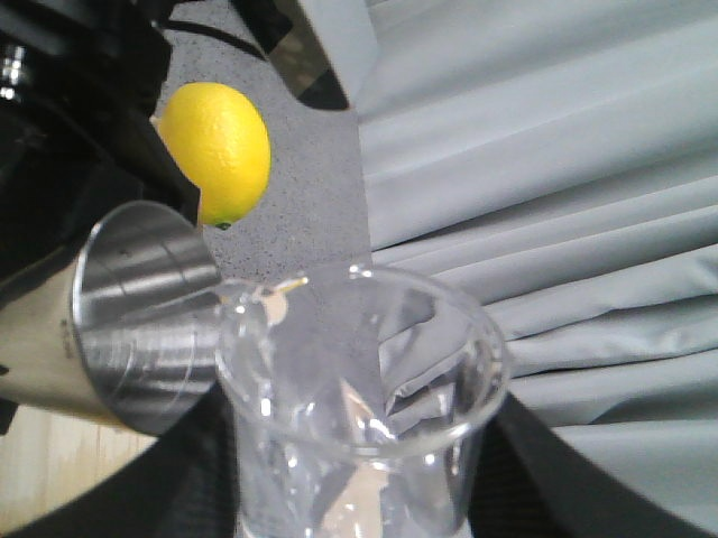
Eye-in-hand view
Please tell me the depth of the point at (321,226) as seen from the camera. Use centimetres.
57.2 centimetres
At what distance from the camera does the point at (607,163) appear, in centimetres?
61.0 centimetres
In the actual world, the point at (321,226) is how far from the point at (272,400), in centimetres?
46.4 centimetres
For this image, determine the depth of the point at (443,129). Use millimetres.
718 millimetres
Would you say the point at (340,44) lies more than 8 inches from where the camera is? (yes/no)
no
